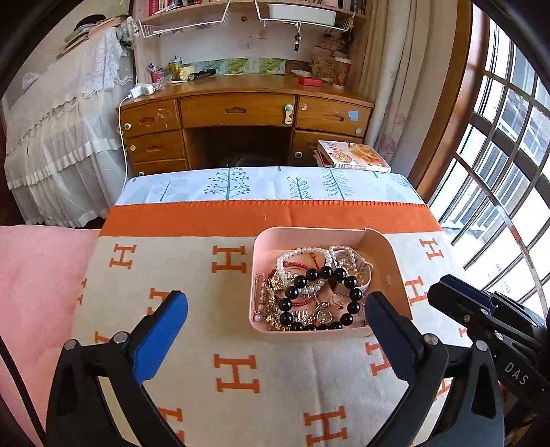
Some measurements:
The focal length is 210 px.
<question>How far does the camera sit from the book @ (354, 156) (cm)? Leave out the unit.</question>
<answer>68.0</answer>
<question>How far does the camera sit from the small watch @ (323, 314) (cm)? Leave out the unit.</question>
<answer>22.7</answer>
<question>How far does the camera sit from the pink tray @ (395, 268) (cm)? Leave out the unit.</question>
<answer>22.8</answer>
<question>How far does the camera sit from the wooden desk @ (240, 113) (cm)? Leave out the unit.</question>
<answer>76.8</answer>
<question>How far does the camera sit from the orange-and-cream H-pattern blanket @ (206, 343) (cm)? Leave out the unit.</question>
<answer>20.4</answer>
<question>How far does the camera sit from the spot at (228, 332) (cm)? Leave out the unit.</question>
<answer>21.5</answer>
